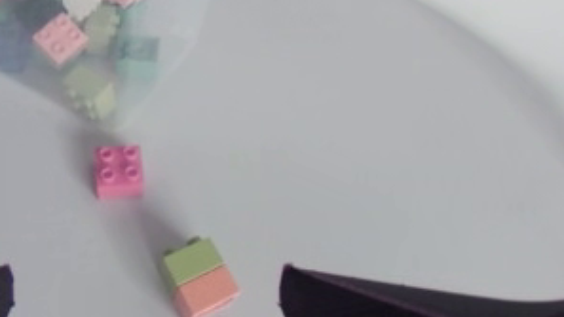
Quick one: depth of the red brick near [118, 171]?
267 millimetres
Quick one: depth of point [268, 304]?
272 millimetres
Quick one: depth of point [264, 219]?
304 millimetres
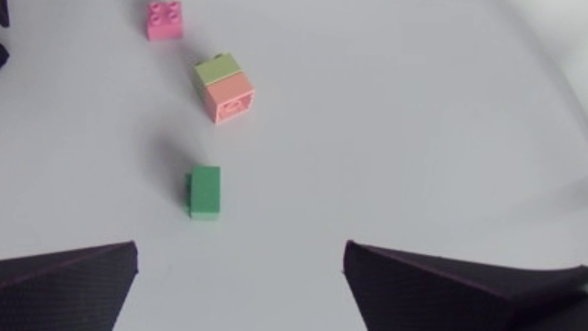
Quick one: depth of point [438, 176]?
302 millimetres
Quick one: depth of the green brick near [203, 191]?
212 millimetres
Quick one: depth of point [336, 176]?
274 millimetres
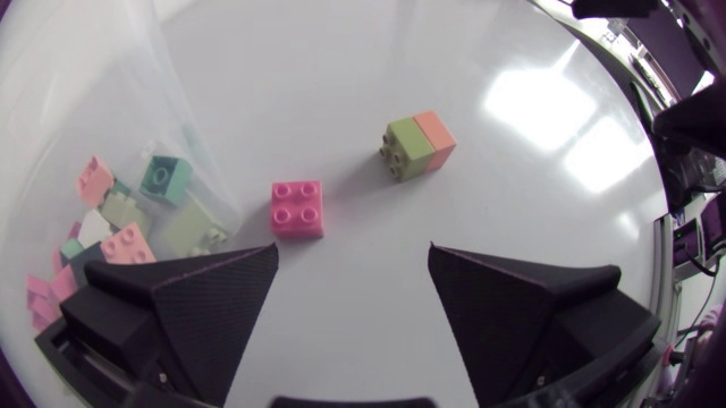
Quick one: depth of the small red brick near [297, 209]?
149 millimetres
Quick one: depth of point [279, 107]?
208 millimetres
Quick one: depth of point [266, 24]?
272 millimetres
